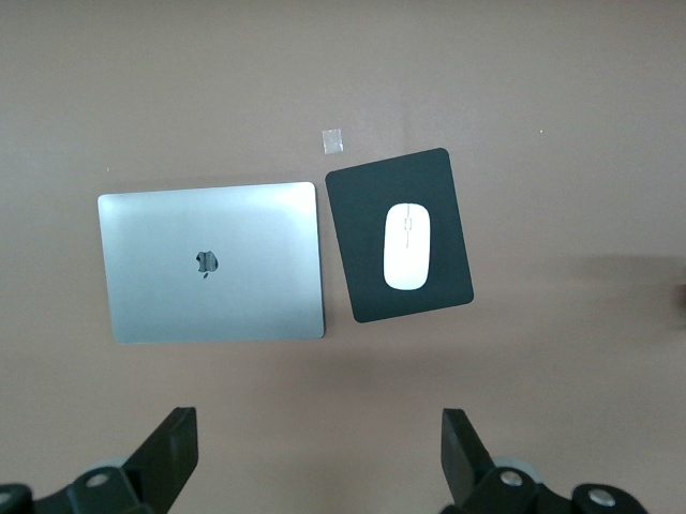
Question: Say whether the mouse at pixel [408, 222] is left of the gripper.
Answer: no

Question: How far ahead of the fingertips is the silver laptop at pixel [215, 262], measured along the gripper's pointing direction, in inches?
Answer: 15.9in

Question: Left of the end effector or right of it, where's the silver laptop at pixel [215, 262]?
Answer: left

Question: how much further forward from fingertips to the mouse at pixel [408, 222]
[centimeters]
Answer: 38.9cm

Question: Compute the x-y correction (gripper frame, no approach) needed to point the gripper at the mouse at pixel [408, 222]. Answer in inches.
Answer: 3.6in to the right / 3.2in up

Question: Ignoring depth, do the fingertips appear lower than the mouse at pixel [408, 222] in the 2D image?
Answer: yes

